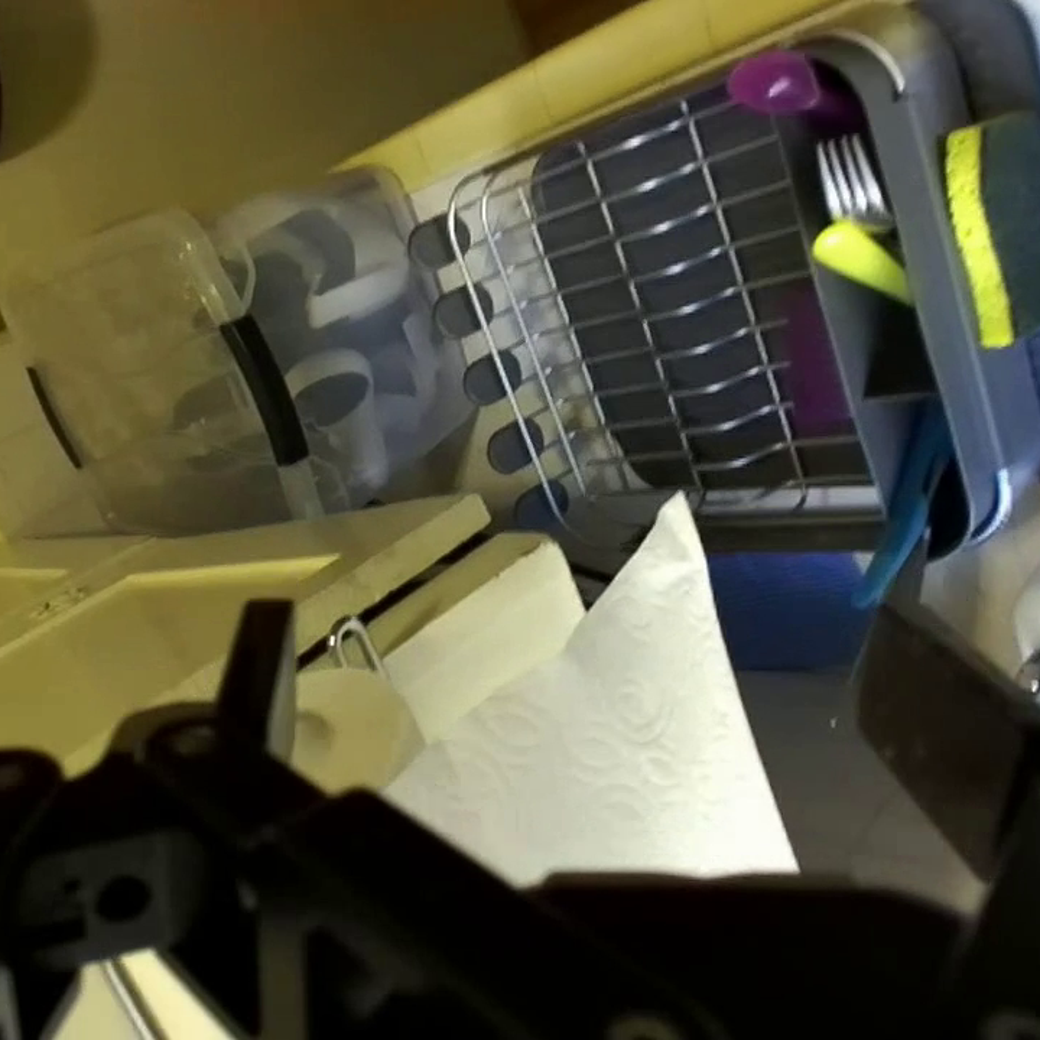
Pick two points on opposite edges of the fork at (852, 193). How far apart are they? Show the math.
Actual size ≈ 5.0 cm
Opposite edges: (832, 140), (868, 232)
Size in the image = √((868 − 832)² + (232 − 140)²) = 99 px
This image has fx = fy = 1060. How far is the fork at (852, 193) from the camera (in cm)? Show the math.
Depth = focal length × actual size / size in the image = 1060 × 5.0 / 99 = 53.5 cm
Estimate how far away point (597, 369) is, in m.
0.871
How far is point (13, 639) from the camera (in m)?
0.806
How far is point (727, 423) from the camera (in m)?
0.794
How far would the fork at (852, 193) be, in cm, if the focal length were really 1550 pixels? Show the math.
Depth = focal length × actual size / size in the image = 1550 × 5.0 / 99 = 78.3 cm
